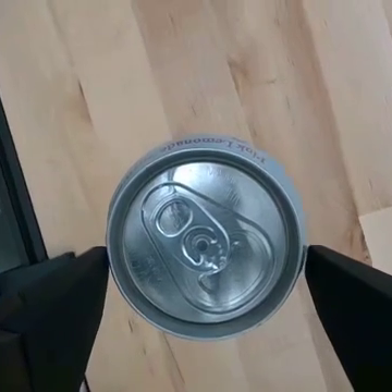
Prompt: In the image from the wrist camera, what shift lines the gripper up on the can at (206, 242), in cm? Use a full sentence.
Response: To line the gripper up with the can at (206, 242), it should move 0.2 cm to the left and 0.9 cm up.

